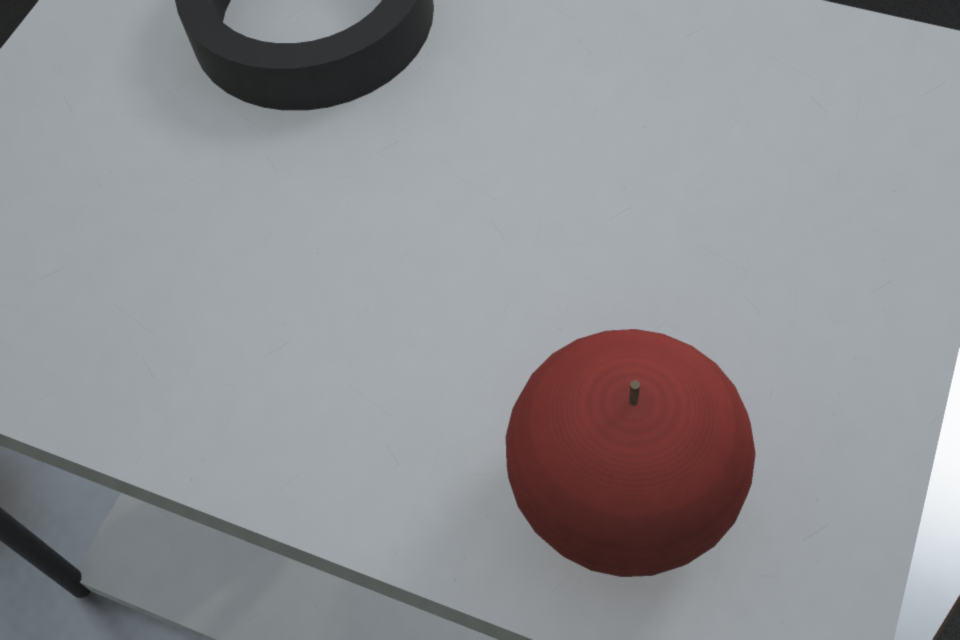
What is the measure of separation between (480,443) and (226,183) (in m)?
0.15

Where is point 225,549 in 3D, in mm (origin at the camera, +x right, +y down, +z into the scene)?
(-148, 134, 653)

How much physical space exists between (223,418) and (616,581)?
14.1 centimetres

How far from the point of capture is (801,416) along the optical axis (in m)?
0.36

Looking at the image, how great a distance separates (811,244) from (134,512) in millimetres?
446

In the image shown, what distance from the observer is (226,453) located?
1.216 feet

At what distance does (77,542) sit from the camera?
0.68 m

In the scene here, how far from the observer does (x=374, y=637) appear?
0.62m

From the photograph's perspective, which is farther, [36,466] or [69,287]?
[36,466]

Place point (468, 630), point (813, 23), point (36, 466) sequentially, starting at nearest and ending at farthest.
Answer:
point (813, 23) → point (468, 630) → point (36, 466)

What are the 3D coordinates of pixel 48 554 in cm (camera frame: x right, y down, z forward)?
(-23.4, 12.7, 61.0)

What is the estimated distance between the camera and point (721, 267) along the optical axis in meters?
0.39

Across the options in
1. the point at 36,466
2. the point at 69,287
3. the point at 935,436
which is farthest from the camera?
the point at 36,466

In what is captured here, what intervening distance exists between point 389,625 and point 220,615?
0.10 m

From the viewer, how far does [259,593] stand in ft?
2.10

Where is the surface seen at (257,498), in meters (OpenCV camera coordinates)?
(-0.072, 0.058, 0.362)

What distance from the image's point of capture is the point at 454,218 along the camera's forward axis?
411 mm

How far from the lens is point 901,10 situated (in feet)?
6.52

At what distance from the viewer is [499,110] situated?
0.44m

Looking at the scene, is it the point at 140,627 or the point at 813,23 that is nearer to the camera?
the point at 813,23

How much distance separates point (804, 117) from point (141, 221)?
0.25 metres

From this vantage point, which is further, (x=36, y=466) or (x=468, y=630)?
(x=36, y=466)

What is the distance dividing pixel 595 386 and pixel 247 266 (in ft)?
0.53
